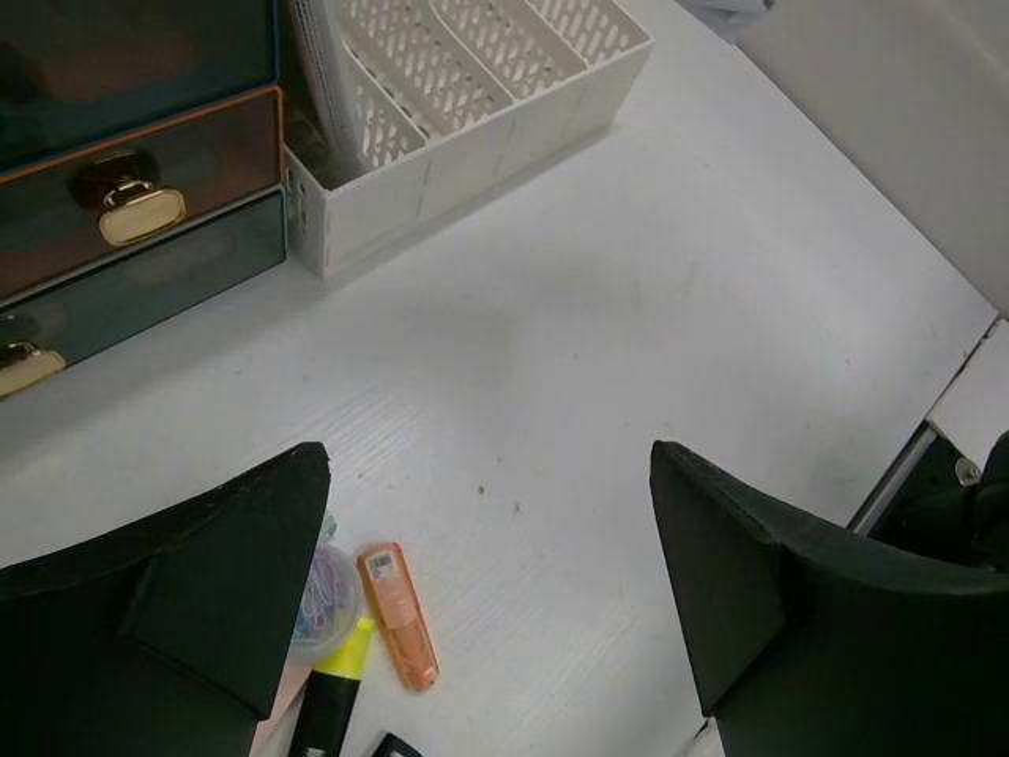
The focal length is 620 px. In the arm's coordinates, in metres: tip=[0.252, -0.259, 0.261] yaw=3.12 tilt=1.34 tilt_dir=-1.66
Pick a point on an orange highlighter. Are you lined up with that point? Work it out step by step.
Orange highlighter: pixel (383, 568)
Where the gripper would land if lowered vertically: (385, 585)
Offset right in the picture ≈ -0.002 m
Offset up in the picture ≈ 0.009 m
Picture right, in the arm's axes = (cos(yaw), sin(yaw)) = (cos(3.12), sin(3.12)) = (-1.000, 0.022)
Picture up, in the arm's axes = (-sin(yaw), cos(yaw)) = (-0.022, -1.000)
Move = offset right × picture right + offset up × picture up = -0.002 × (-1.000, 0.022) + 0.009 × (-0.022, -1.000) = (0.002, -0.009) m
New position = tip + move = (0.252, -0.259) + (0.002, -0.009) = (0.254, -0.268) m
Distance to move = √(0.002² + (-0.009)²) = 0.009 m
Lined up (within 0.02 m)? 0.009 < 0.02, so yes
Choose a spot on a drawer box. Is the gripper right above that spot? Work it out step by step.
Drawer box: pixel (92, 204)
Where the gripper would land if lowered vertically: (385, 585)
Offset right in the picture ≈ -0.156 m
Offset up in the picture ≈ 0.144 m
Picture right, in the arm's axes = (cos(yaw), sin(yaw)) = (cos(3.12), sin(3.12)) = (-1.000, 0.022)
Picture up, in the arm's axes = (-sin(yaw), cos(yaw)) = (-0.022, -1.000)
Move = offset right × picture right + offset up × picture up = -0.156 × (-1.000, 0.022) + 0.144 × (-0.022, -1.000) = (0.153, -0.147) m
New position = tip + move = (0.252, -0.259) + (0.153, -0.147) = (0.405, -0.406) m
Distance to move = √(0.153² + (-0.147)²) = 0.212 m
Lined up (within 0.02 m)? 0.212 ≥ 0.02, so no
